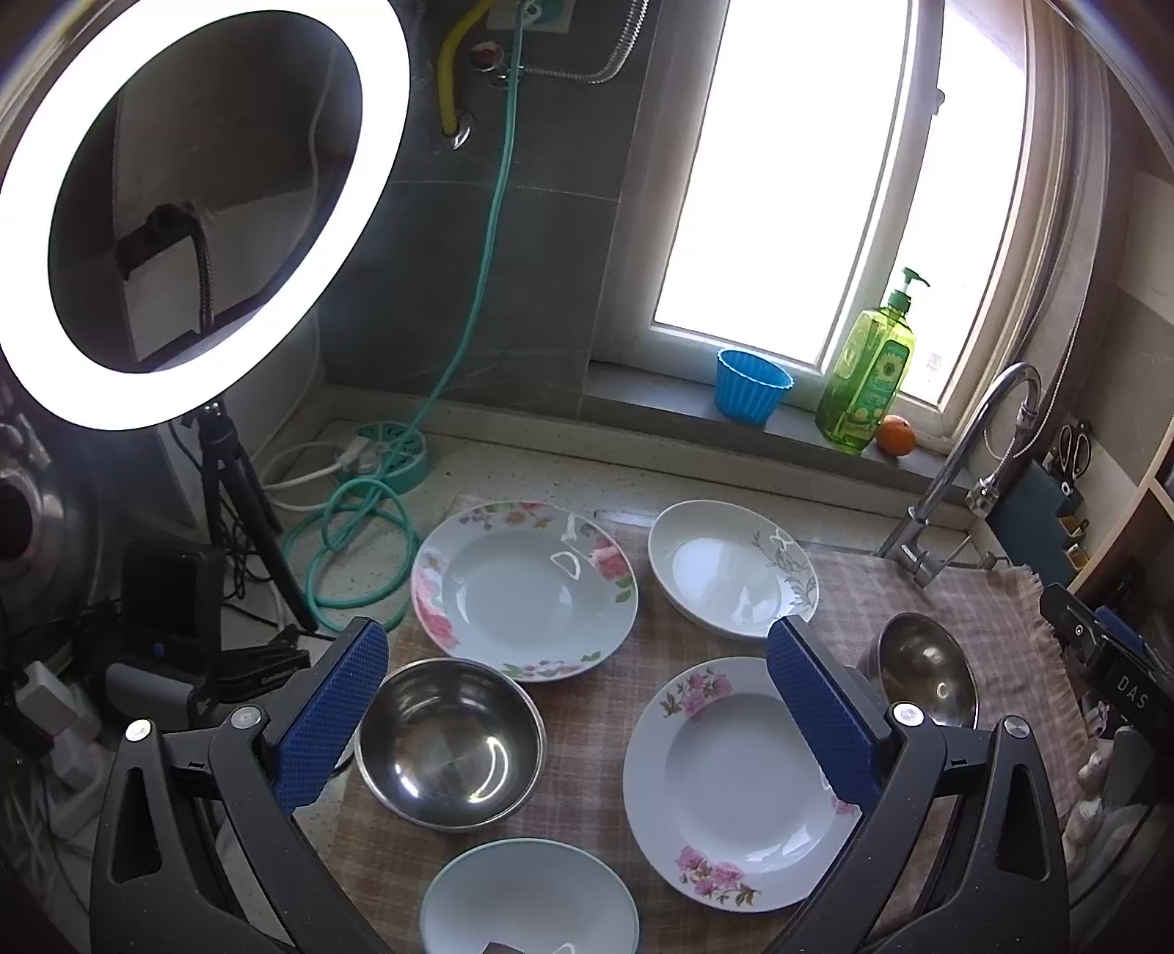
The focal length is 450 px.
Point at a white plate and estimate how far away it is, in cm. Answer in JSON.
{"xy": [523, 588], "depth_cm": 36.5}
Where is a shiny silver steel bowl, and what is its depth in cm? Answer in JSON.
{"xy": [450, 746], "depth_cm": 23.8}
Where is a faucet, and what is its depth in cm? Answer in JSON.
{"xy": [902, 548], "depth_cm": 45.7}
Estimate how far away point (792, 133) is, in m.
0.414
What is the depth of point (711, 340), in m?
0.609
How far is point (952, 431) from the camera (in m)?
0.668
